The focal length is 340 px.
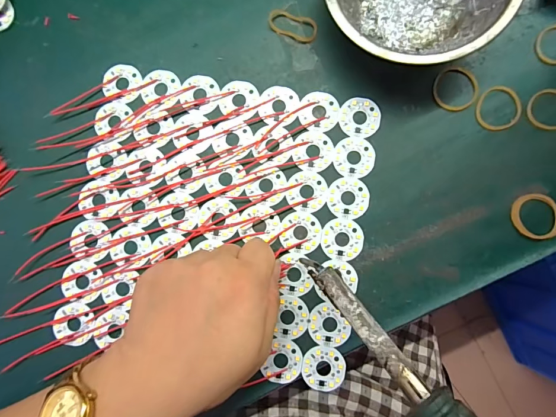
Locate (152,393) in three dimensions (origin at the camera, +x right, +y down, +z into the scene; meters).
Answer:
(-0.064, 0.094, 0.171)

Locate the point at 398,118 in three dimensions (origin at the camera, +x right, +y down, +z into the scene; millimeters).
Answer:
(90, -68, 253)

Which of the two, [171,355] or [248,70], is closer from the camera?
[171,355]

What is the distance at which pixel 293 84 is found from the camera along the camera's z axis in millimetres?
259

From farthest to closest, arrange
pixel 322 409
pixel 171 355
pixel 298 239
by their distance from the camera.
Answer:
pixel 322 409 → pixel 298 239 → pixel 171 355

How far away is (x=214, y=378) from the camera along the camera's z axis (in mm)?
178

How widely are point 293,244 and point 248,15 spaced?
0.601ft

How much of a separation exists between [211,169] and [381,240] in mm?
136

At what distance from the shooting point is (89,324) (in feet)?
0.816

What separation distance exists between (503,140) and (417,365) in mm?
239

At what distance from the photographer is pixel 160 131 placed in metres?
0.258

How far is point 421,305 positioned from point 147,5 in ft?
1.024

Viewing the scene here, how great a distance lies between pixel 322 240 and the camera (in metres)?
0.248

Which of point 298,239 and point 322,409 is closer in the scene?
point 298,239

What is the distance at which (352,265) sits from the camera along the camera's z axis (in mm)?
246

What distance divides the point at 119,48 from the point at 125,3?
3.8 cm

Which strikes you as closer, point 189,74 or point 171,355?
point 171,355

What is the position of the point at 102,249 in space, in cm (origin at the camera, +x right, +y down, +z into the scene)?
(-13.2, 3.0, 25.3)

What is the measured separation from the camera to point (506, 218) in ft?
0.808

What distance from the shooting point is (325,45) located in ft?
0.854

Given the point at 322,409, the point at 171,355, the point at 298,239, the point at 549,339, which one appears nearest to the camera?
the point at 171,355

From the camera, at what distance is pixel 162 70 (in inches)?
10.36

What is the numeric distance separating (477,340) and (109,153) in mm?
1087
